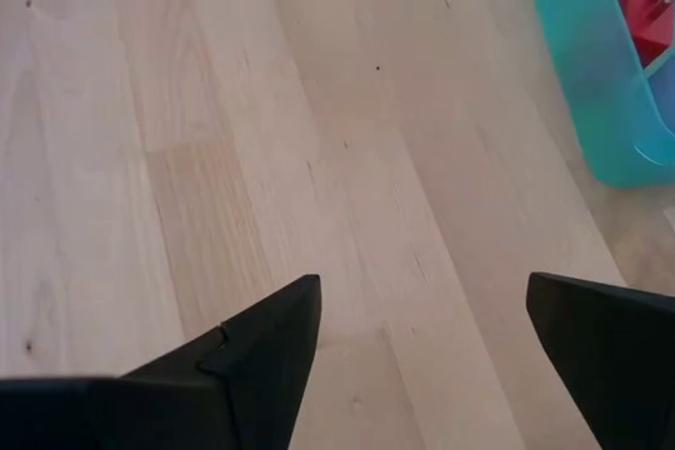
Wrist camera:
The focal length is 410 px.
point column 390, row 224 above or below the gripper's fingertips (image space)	above
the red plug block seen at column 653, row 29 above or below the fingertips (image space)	above
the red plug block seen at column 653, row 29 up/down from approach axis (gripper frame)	7.8 cm up
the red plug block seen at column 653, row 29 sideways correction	13.1 cm to the right
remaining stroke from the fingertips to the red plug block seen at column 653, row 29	14.7 cm
